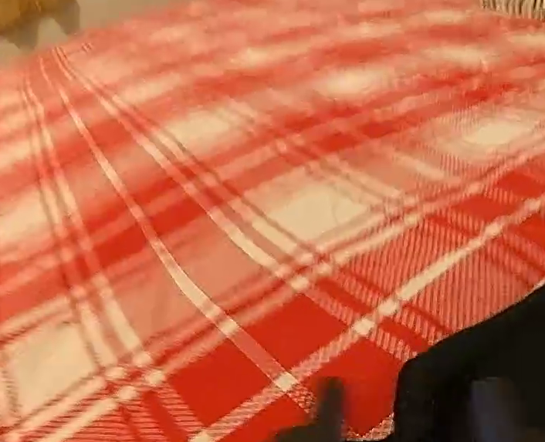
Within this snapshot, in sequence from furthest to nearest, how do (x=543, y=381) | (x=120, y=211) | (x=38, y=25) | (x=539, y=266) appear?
(x=38, y=25) > (x=120, y=211) > (x=539, y=266) > (x=543, y=381)

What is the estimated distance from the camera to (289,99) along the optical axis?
403 millimetres

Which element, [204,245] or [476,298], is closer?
[476,298]

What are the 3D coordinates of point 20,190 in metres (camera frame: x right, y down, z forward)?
(-0.211, -0.029, 0.352)

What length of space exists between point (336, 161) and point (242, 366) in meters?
0.16

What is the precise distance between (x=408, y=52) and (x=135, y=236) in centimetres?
38.3

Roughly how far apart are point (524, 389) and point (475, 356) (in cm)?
2.0

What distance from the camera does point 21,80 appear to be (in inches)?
31.57

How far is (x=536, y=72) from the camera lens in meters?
0.42

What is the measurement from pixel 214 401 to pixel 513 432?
0.377 ft

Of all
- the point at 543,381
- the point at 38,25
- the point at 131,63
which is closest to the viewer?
the point at 543,381

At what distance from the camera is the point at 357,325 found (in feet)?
0.59

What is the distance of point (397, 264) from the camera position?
20.4cm

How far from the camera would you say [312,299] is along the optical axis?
0.20 meters

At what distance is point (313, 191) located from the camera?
0.27 m

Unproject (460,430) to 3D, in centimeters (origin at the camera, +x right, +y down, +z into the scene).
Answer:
(5.3, 6.2, 12.1)

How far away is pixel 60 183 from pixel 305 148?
7.53 inches

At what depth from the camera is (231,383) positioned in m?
0.17

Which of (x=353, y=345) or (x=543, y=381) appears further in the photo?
(x=353, y=345)

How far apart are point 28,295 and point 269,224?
0.14m

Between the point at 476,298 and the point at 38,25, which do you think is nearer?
the point at 476,298

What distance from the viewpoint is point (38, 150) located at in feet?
1.38

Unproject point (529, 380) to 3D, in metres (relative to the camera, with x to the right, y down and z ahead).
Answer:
(0.083, 0.053, 0.134)
